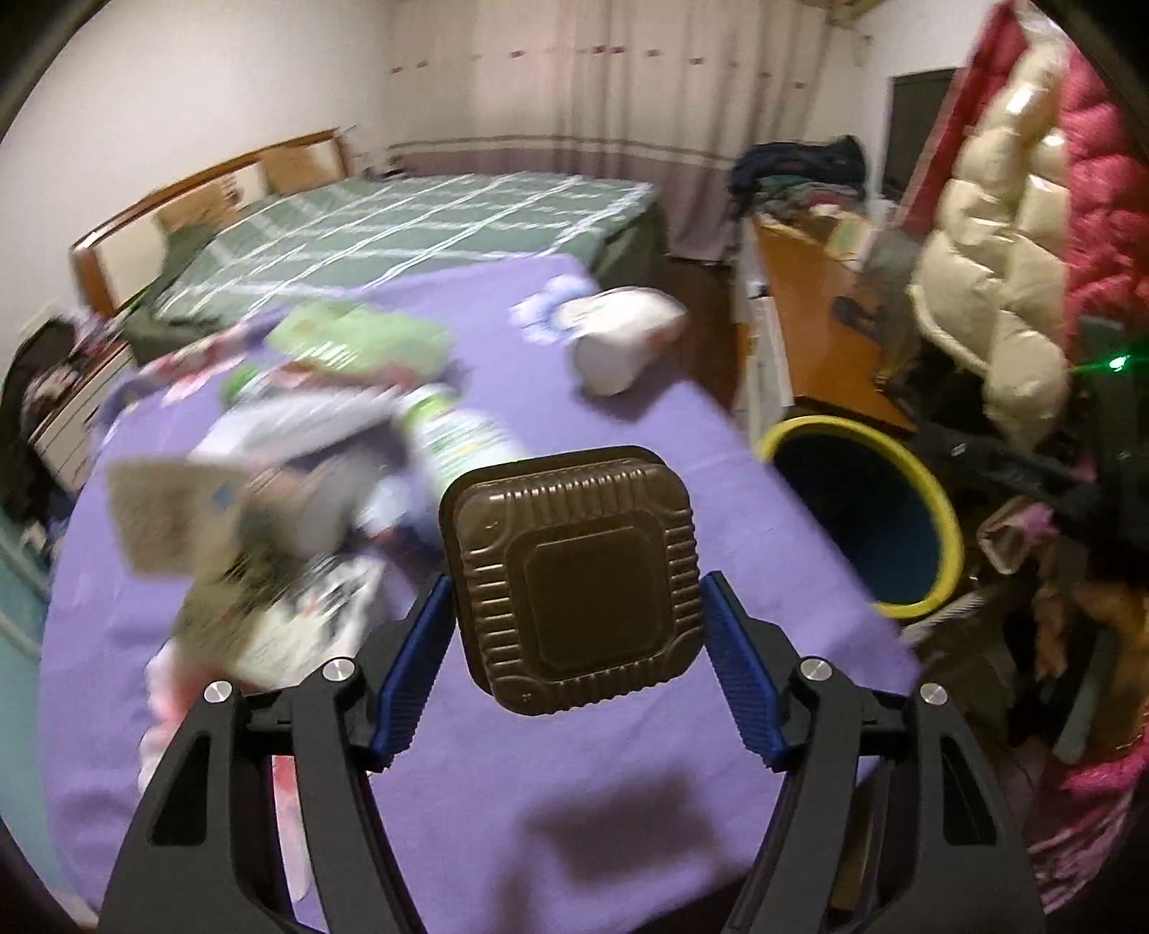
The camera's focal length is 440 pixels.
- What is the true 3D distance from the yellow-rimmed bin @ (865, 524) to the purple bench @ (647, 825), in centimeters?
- The distance from the yellow-rimmed bin @ (865, 524) to the purple bench @ (647, 825) is 43.1 cm.
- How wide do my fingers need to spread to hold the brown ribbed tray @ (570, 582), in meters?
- The real-world width of the brown ribbed tray @ (570, 582) is close to 0.059 m.
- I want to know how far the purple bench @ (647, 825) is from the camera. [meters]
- The depth of the purple bench @ (647, 825) is 0.143 m.
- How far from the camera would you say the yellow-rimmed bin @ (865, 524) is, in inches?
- The yellow-rimmed bin @ (865, 524) is at a depth of 16.9 in.
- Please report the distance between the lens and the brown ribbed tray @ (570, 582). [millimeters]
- From the lens, the brown ribbed tray @ (570, 582) is about 97 mm away.
